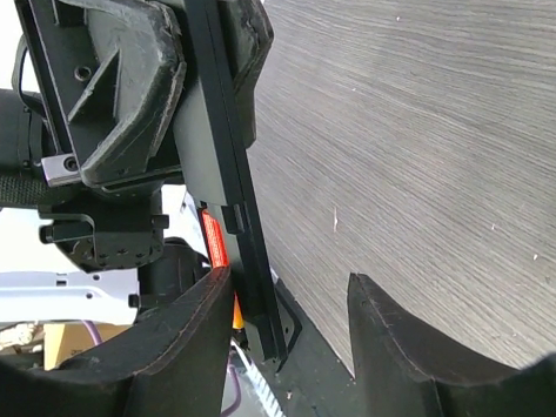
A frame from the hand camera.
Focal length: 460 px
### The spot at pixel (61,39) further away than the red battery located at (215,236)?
Yep.

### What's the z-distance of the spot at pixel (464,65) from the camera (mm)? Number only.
328

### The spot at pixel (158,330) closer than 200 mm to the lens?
Yep.

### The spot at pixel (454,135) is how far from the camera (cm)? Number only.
32.8

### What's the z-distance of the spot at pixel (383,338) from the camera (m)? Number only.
0.087

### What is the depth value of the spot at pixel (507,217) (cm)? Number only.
28.4

